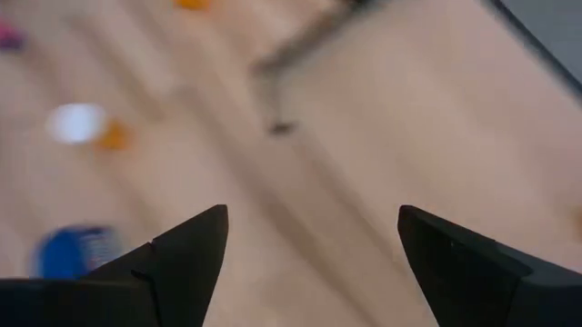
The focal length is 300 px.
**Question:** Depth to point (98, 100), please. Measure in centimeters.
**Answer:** 39.4 cm.

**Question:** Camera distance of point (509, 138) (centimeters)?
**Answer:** Maybe 39.4 cm.

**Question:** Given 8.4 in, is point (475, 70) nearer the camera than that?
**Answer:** no

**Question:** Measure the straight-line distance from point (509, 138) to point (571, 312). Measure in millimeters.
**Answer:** Straight line: 431 mm.

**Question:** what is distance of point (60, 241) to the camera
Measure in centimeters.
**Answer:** Roughly 28.0 cm.

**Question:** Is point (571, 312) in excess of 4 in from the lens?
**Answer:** no

